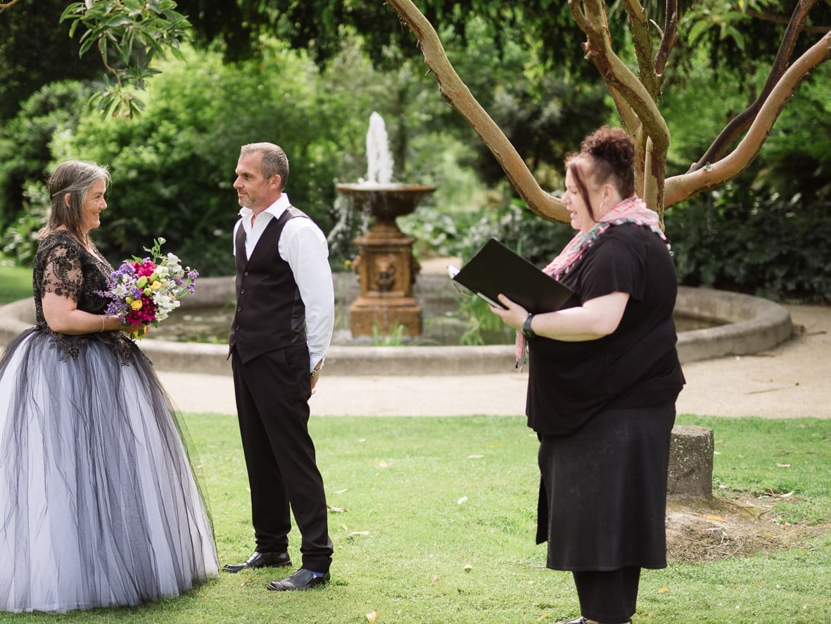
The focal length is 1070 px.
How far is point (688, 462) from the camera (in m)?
5.50
